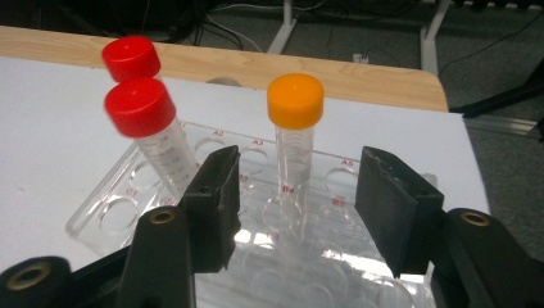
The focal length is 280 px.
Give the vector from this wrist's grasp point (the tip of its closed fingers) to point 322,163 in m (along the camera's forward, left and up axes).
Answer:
(0.030, -0.017, 0.001)

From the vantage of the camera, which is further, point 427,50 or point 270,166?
point 427,50

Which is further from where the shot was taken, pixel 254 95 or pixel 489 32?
pixel 489 32

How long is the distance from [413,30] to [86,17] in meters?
1.68

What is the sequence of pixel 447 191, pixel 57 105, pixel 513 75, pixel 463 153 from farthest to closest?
pixel 513 75, pixel 57 105, pixel 463 153, pixel 447 191

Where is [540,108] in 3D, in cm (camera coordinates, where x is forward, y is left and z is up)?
(111.6, -108.3, 18.1)

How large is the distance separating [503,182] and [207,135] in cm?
112.7

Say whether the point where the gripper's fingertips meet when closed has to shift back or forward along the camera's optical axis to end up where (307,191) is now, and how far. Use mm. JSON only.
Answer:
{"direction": "forward", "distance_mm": 22}

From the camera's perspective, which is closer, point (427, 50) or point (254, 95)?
point (254, 95)

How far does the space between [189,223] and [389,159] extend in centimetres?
6.2

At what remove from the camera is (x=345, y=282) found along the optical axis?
0.356 feet

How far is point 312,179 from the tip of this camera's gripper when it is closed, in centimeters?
2.9

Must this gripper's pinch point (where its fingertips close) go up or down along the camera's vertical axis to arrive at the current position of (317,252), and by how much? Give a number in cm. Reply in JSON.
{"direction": "down", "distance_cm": 3.5}

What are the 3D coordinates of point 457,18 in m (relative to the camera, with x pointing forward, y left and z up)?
(1.618, -1.087, 0.790)

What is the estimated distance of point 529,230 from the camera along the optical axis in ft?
2.70

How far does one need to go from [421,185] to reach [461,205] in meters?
0.16

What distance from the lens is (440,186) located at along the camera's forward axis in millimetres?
209

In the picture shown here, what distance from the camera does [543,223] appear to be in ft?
2.74

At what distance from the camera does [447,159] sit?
225 mm

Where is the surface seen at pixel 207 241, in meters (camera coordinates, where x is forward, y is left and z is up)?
(0.073, 0.017, -0.023)

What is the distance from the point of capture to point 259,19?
1685 mm

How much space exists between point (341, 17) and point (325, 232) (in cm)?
180.3

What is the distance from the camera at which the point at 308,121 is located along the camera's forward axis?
101mm

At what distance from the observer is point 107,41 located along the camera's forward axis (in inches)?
15.97

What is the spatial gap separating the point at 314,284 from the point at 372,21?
181.0 centimetres

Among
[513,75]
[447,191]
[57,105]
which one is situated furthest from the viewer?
[513,75]

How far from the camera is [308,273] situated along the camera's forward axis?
11.2 centimetres
